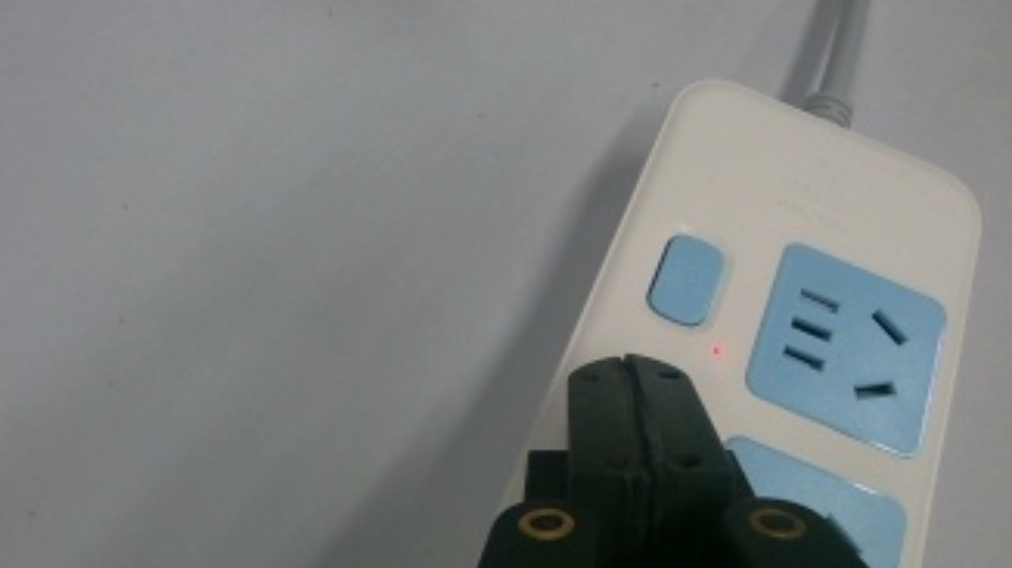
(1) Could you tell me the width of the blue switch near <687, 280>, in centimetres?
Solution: 1.2 cm
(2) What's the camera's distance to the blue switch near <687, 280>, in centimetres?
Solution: 12.8 cm
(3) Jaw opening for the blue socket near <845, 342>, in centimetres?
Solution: 3.4 cm
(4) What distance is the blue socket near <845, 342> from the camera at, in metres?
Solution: 0.127 m
